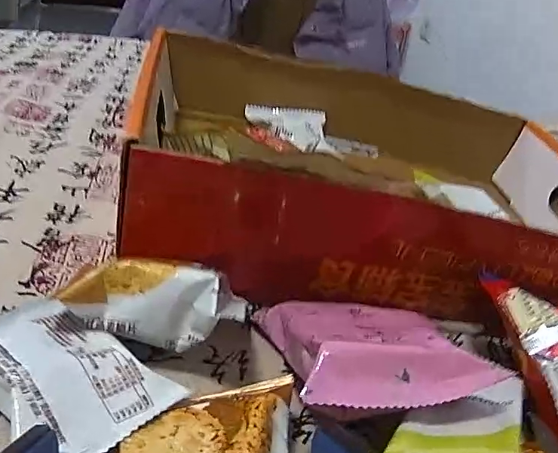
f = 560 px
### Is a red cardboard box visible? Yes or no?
Yes

